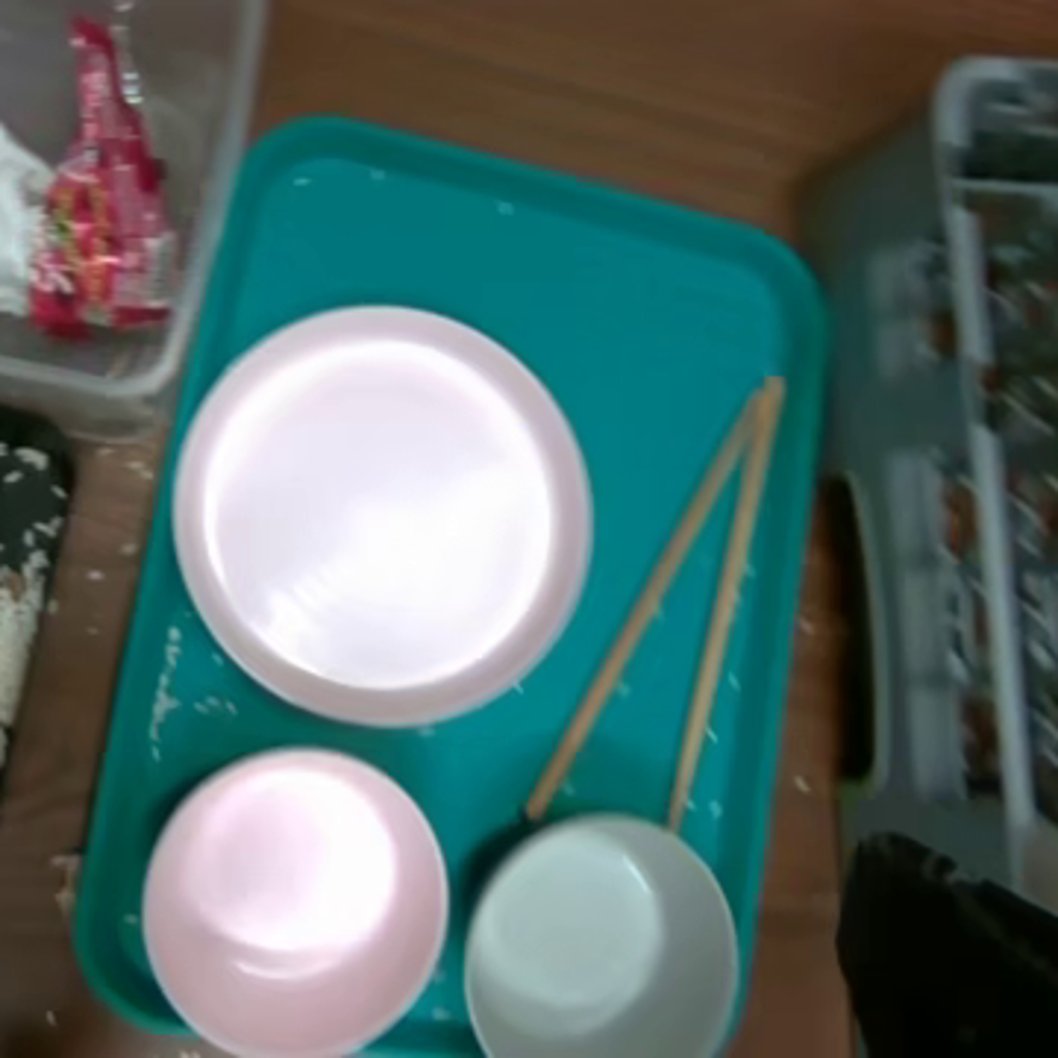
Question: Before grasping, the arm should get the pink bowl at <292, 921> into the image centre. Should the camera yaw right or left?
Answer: left

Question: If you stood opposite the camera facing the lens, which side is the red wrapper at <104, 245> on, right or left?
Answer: right

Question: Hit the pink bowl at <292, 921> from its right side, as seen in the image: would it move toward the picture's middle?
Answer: no

